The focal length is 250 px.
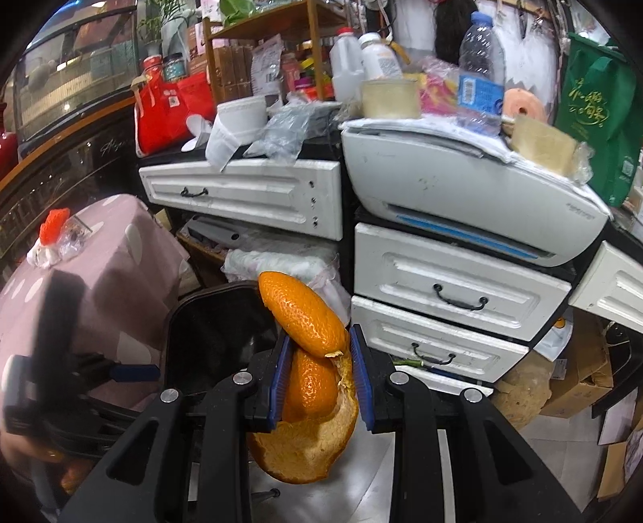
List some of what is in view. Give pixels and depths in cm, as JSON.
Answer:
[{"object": "orange peel", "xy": [314, 362], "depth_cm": 10.0}]

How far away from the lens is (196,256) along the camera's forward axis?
2.868 feet

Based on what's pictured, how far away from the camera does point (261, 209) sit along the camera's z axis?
0.498m

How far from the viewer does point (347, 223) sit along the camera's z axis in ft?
1.463

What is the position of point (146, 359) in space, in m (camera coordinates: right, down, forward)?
(-0.257, 0.130, 0.276)

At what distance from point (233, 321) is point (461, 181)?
0.467 meters

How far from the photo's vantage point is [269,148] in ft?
1.109

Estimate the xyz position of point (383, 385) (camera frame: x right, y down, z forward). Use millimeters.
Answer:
(20, 38, 74)

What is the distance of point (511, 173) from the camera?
20.8cm

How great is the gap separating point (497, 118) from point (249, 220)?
1.676 ft

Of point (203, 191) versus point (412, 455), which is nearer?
point (412, 455)

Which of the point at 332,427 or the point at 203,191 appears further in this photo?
the point at 203,191

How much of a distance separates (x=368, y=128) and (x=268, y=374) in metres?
0.313

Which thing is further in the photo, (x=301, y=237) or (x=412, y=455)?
(x=301, y=237)

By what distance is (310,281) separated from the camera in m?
0.525

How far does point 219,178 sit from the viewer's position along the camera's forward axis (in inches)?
19.50

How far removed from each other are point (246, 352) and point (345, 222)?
14.81 inches

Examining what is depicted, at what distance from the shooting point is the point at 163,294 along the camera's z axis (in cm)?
39.2
